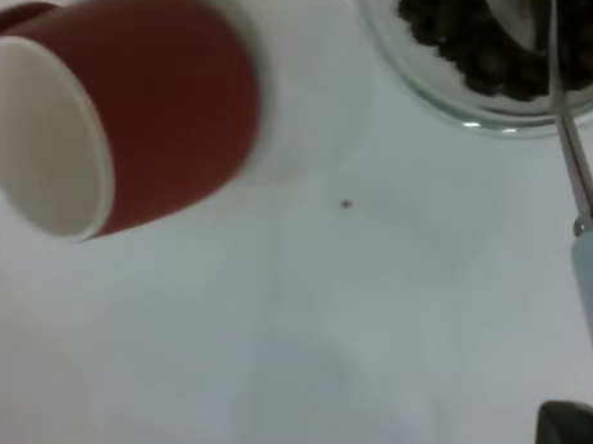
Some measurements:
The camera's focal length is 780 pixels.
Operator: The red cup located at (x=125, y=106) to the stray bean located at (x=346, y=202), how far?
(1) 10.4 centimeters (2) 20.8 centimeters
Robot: 1
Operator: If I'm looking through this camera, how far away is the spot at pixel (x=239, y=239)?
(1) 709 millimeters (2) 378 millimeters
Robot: 2
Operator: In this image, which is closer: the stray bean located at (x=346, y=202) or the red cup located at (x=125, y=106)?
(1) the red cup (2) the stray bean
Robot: 1
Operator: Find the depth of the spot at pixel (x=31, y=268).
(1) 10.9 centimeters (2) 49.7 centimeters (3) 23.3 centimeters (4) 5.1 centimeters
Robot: 2
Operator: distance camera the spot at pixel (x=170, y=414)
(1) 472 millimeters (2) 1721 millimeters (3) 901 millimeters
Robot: 1
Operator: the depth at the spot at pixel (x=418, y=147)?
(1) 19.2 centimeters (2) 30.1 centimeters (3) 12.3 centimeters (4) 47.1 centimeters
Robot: 2
